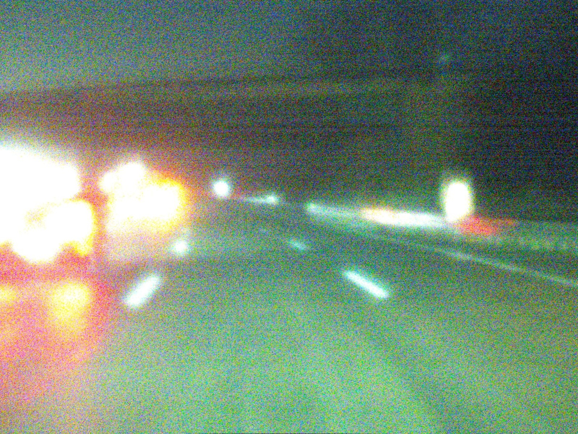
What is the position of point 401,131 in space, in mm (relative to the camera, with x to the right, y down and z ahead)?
(5492, -4147, 60310)

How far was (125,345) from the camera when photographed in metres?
12.7

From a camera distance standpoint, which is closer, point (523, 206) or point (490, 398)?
point (490, 398)

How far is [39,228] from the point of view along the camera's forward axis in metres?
20.9

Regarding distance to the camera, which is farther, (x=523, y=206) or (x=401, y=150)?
(x=401, y=150)

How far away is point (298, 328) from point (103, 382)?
4.31 meters

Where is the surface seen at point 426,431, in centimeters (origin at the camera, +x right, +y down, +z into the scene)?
(90, 139, 812)

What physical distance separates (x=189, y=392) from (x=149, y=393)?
311 mm

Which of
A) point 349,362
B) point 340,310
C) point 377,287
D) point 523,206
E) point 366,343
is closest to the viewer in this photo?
point 349,362

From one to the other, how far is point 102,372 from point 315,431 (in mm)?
3233

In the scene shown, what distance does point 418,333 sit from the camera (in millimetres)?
13816

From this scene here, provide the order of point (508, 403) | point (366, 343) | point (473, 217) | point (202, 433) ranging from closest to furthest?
point (202, 433)
point (508, 403)
point (366, 343)
point (473, 217)

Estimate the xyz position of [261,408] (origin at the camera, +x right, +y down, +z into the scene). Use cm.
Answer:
(-20, 139, 909)

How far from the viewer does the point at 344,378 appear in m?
10.8

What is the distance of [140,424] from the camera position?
8209 millimetres

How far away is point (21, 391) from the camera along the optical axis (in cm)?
967

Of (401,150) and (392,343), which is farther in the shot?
(401,150)

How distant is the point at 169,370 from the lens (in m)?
11.1

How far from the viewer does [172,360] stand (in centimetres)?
1162

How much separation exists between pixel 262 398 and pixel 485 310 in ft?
25.7

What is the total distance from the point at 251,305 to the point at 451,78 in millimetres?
42275

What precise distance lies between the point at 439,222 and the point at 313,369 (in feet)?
103

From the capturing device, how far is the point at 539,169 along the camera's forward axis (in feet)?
153
